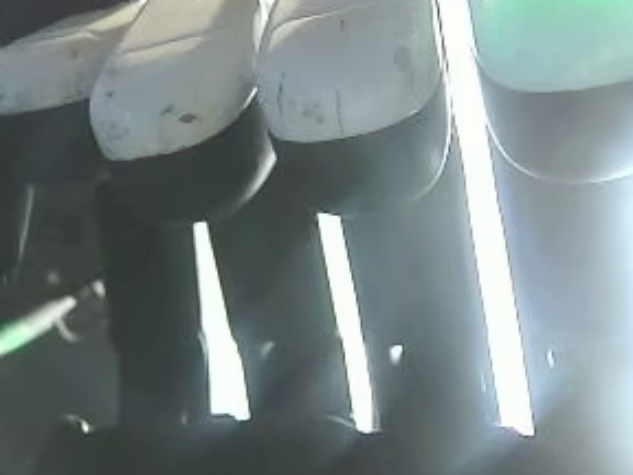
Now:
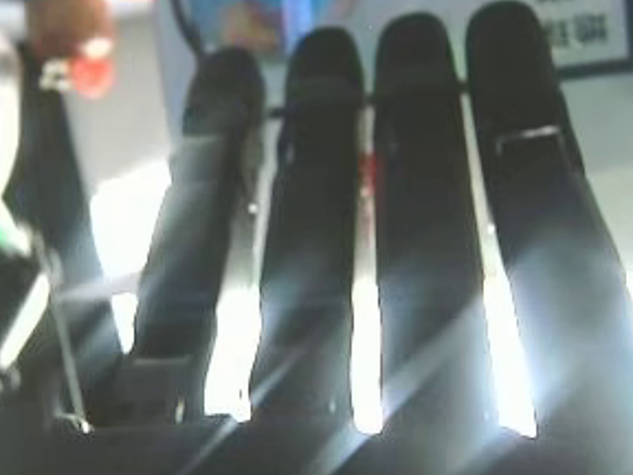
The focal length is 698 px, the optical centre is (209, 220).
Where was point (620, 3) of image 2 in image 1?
out of view
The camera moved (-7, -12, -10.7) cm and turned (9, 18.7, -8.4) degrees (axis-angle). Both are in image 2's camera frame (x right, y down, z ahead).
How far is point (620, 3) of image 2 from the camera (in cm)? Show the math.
Match in image 1: out of view, so can't triangulate
Depth ≈ 18.8 cm
